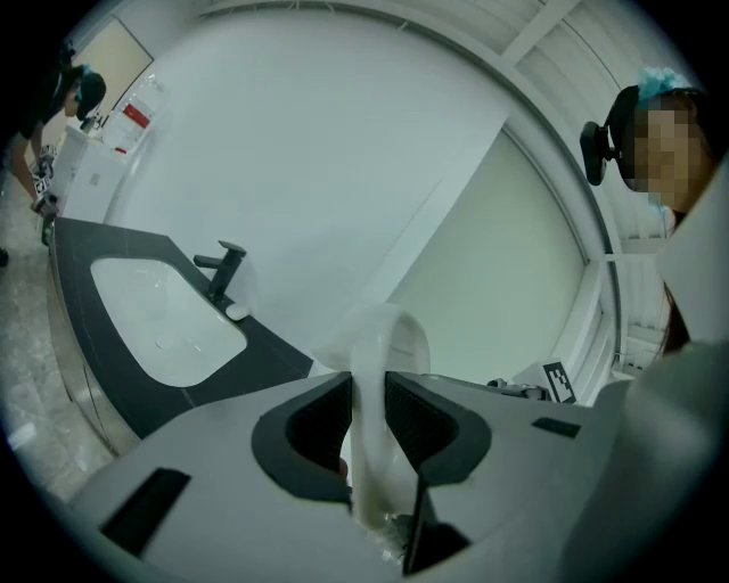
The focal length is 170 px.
<question>What's the distance to the surface at x=236, y=231 from the camera position (inches)?</question>
<answer>18.9 inches</answer>
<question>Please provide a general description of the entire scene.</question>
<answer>A wide-angle view shows a gripper with dark pads in a bright room with pale walls, beside a dark countertop containing a white basin and a black faucet. A person wearing head-mounted equipment is visible on the right, and another person is leaning over on the far left.</answer>
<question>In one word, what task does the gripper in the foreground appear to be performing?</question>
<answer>Grasping</answer>
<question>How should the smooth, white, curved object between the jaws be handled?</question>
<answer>It should be held with a steady, moderate grip so that its smooth surface does not slip from the jaws.</answer>
<question>which of the point at x=382, y=393 and the surface at x=384, y=132 does the camera see from farther away</question>
<answer>The surface at x=384, y=132</answer>
<question>Compare the surface at x=314, y=323 with the surface at x=461, y=361: which one is closer to the camera?</question>
<answer>The surface at x=314, y=323</answer>
